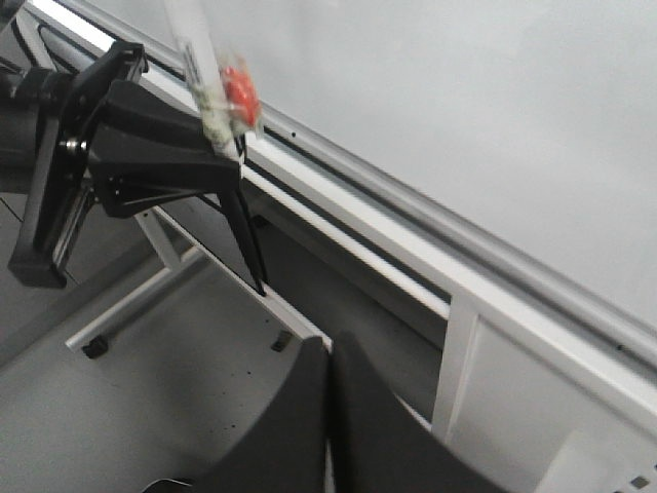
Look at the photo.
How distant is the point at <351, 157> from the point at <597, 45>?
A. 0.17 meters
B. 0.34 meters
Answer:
A
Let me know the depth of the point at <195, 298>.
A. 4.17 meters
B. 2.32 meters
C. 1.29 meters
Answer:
C
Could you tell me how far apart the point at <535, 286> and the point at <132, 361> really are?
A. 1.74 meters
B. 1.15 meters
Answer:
B
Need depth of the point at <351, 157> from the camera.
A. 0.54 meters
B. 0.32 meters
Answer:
B
